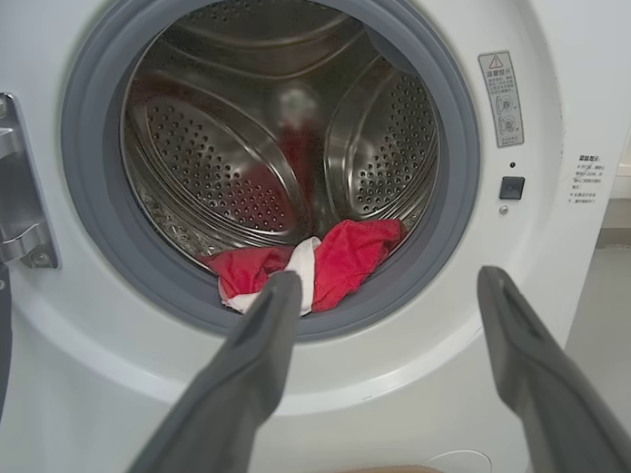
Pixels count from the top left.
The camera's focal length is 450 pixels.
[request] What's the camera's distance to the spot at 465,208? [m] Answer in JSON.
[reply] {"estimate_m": 0.393}
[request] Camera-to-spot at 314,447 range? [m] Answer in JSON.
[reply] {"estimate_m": 0.495}
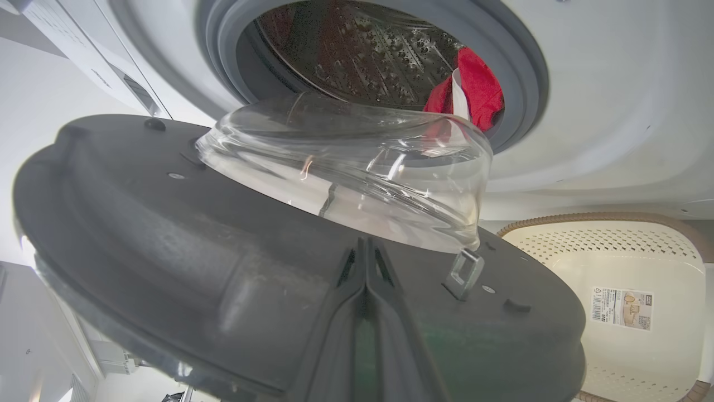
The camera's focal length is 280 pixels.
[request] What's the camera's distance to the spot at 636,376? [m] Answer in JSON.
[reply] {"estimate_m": 0.359}
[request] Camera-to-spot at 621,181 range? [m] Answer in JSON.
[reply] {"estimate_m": 0.322}
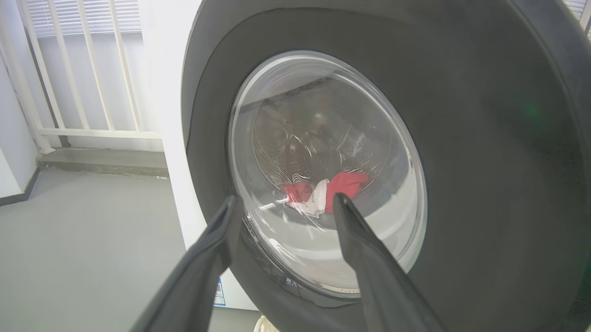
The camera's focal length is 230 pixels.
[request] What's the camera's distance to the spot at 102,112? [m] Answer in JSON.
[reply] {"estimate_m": 1.342}
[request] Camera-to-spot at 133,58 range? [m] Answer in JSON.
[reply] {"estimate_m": 1.197}
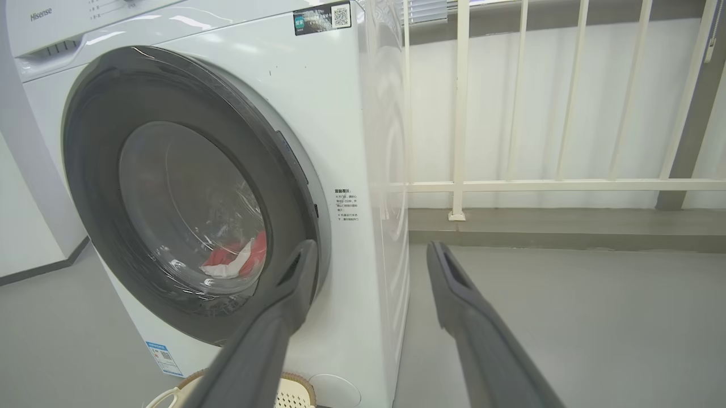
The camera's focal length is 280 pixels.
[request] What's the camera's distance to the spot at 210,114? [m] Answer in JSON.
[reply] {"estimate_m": 0.336}
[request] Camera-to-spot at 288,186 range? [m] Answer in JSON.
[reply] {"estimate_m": 0.337}
